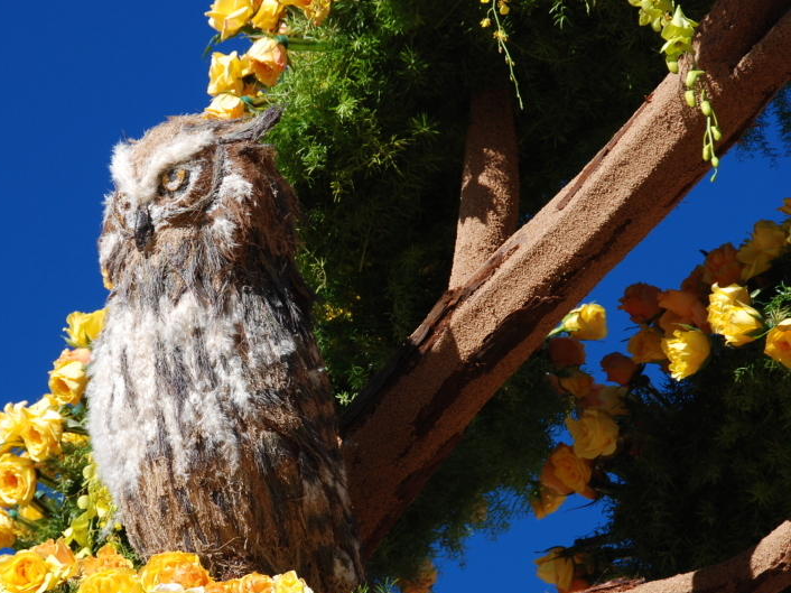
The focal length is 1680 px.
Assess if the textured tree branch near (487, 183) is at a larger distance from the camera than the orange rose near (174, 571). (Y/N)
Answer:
Y
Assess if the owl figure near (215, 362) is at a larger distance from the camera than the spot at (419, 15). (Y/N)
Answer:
N
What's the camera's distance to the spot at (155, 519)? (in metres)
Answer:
Close to 1.529 metres.
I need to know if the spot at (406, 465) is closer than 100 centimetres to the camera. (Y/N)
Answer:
N
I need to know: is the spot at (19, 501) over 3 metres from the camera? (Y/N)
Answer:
N
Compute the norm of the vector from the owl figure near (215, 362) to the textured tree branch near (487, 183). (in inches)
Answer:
roughly 19.6 inches
